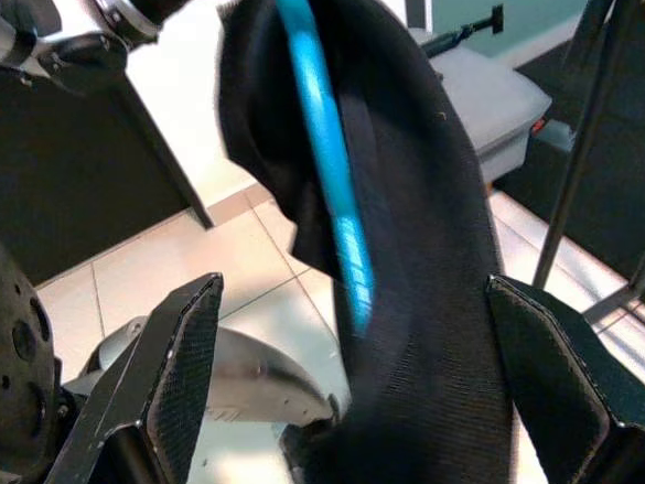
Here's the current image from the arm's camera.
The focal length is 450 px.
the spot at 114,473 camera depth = 0.067 m
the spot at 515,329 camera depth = 0.095 m
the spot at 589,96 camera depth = 0.447 m
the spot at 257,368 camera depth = 0.513 m
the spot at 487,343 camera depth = 0.105 m
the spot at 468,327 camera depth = 0.109 m
